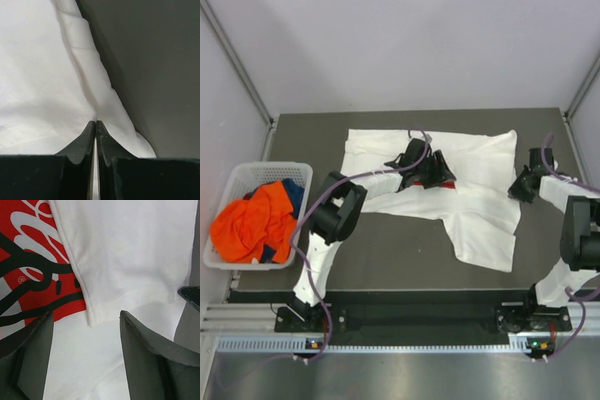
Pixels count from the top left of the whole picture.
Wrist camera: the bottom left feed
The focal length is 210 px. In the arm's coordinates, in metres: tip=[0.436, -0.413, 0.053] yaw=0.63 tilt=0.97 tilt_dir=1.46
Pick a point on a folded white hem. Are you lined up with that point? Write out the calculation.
Folded white hem: at (92, 305)
Where the gripper would land if it went straight down: (62, 308)
Offset right in the picture ≈ 0.036 m
Offset up in the picture ≈ -0.005 m
Picture right, in the arm's axes = (cos(yaw), sin(yaw)) = (cos(0.63), sin(0.63)) = (0.808, 0.589)
Picture up, in the arm's axes = (-sin(yaw), cos(yaw)) = (-0.589, 0.808)
Move = offset right × picture right + offset up × picture up = 0.036 × (0.808, 0.589) + (-0.005) × (-0.589, 0.808) = (0.032, 0.017) m
Goal = tip + move = (0.436, -0.413) + (0.032, 0.017) = (0.468, -0.396) m
Length of the move = √(0.032² + 0.017²) = 0.036 m
Lined up (within 0.02 m)? 0.036 ≥ 0.02, so no
